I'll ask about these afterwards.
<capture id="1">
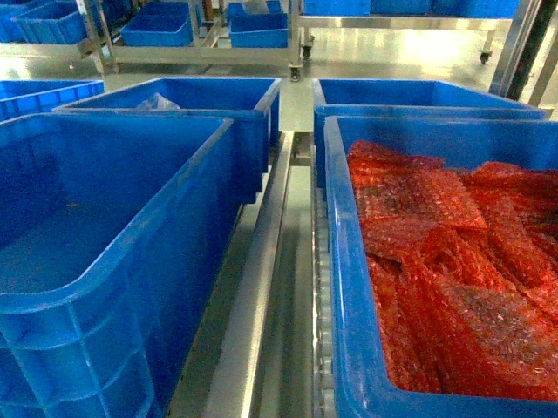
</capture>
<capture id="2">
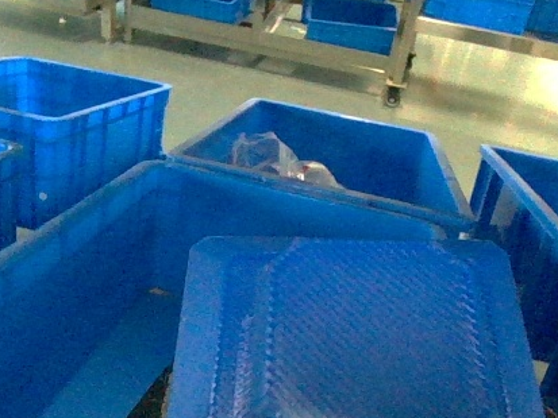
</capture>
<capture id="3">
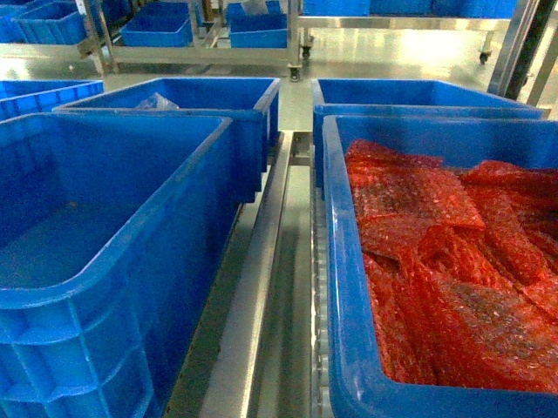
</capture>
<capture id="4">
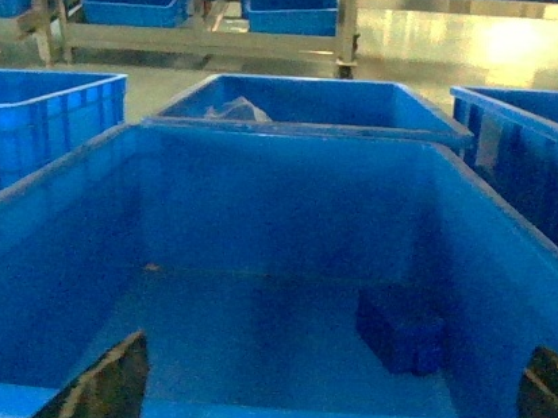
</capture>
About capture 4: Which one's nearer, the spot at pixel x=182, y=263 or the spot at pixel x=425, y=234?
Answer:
spot at pixel x=425, y=234
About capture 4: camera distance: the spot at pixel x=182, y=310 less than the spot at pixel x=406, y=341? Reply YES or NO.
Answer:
NO
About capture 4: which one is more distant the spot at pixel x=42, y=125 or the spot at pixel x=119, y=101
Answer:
spot at pixel x=119, y=101
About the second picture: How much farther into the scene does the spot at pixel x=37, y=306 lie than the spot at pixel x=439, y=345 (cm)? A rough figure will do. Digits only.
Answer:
33
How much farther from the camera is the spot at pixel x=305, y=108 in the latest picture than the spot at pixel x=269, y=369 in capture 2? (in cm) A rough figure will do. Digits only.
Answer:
94
